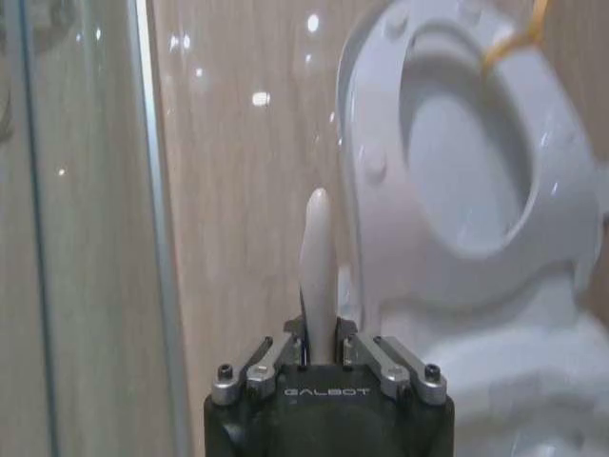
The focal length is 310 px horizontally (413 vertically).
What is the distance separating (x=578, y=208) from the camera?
0.421 meters

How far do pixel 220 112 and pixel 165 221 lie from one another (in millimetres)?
251

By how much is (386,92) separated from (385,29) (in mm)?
106

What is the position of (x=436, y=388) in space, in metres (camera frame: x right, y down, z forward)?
(0.049, 0.044, 0.114)

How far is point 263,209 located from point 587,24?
871mm

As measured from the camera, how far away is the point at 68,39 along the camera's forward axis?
2.779 ft

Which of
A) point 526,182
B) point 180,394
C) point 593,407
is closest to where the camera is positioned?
point 593,407

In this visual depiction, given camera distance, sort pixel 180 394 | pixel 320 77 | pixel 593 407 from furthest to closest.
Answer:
pixel 320 77 → pixel 180 394 → pixel 593 407

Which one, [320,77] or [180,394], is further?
[320,77]

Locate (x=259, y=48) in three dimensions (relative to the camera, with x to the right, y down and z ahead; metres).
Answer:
(-0.126, -0.373, 0.835)

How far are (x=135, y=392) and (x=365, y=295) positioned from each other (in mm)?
551

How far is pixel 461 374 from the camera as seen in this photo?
382 mm

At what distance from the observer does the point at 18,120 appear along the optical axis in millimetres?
783

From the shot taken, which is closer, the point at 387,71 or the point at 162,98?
the point at 387,71

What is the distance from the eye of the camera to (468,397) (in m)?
0.372

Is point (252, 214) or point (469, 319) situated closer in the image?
point (469, 319)

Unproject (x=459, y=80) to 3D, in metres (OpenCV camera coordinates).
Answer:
(0.282, -0.209, 0.563)

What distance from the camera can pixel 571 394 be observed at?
37.5cm

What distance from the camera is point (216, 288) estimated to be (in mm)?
744

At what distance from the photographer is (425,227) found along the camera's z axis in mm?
421

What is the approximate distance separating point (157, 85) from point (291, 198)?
0.408m

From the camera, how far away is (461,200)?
0.550 meters
